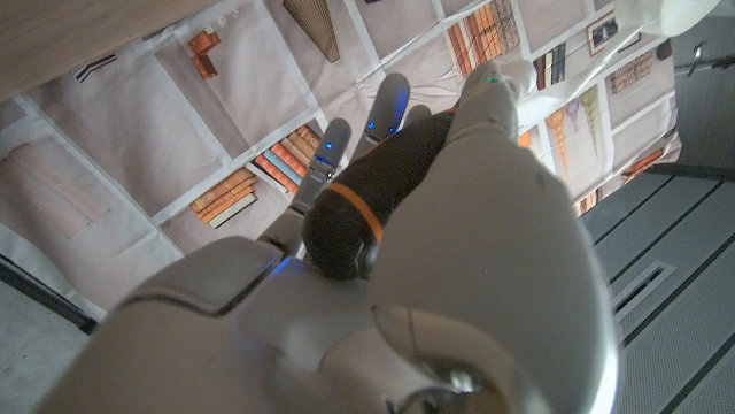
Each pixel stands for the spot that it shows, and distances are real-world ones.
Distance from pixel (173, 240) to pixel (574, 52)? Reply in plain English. Going straight from pixel (574, 52) to pixel (173, 240) covers 101.9 cm.
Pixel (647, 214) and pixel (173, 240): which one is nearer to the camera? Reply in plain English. Between pixel (647, 214) and pixel (173, 240), the one closer to the camera is pixel (173, 240).
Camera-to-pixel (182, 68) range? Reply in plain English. Pixel (182, 68) lies at roughly 42.5 cm from the camera.
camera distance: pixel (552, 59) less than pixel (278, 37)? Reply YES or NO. NO
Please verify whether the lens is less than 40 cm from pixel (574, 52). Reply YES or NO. NO
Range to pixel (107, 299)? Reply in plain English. From where the picture was taken, pixel (107, 299) is about 49.2 cm away.
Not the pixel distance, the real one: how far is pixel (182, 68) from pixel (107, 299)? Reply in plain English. Pixel (182, 68) and pixel (107, 299) are 42.8 cm apart.
